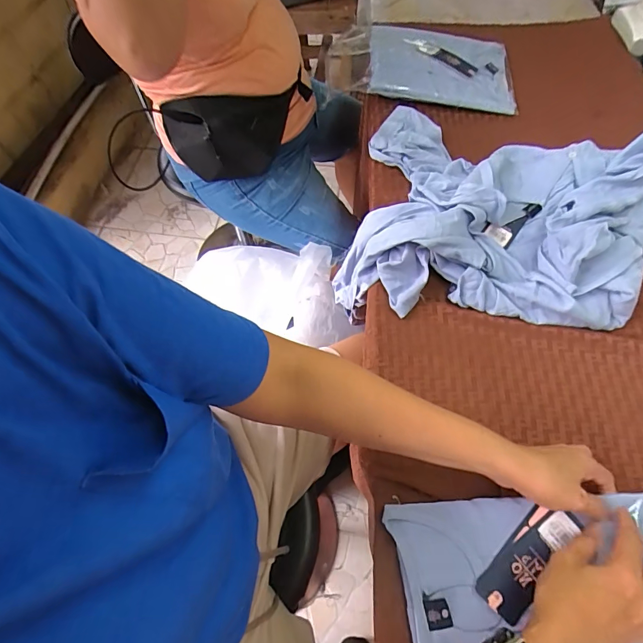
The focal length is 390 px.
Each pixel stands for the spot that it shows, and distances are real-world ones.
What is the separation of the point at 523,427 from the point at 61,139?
1845mm

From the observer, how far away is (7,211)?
8.42 inches

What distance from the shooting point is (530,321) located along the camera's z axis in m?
0.528

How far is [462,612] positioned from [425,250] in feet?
1.347

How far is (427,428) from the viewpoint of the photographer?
368mm

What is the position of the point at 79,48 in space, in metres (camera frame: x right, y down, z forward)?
(-0.487, -0.550, 0.796)

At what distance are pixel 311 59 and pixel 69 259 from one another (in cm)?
192.7

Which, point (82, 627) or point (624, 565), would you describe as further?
point (624, 565)

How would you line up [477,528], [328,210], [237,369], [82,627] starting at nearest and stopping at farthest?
[82,627]
[237,369]
[477,528]
[328,210]

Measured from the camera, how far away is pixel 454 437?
14.41 inches

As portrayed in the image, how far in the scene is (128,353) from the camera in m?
0.262

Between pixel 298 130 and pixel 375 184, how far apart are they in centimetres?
28.0

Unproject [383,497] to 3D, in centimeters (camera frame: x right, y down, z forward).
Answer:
(7.2, 20.5, 45.7)

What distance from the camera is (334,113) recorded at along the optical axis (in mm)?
959

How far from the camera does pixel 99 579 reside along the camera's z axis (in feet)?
0.754

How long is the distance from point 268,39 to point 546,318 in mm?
643

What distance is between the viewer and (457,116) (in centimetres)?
70.7

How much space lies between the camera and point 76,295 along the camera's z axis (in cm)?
22.8

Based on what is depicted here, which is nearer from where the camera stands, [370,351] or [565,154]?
[370,351]

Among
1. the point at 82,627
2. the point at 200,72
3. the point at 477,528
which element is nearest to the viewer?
the point at 82,627

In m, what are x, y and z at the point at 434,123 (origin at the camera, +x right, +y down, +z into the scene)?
(0.196, -0.344, 0.685)

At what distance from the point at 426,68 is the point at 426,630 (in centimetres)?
83.9
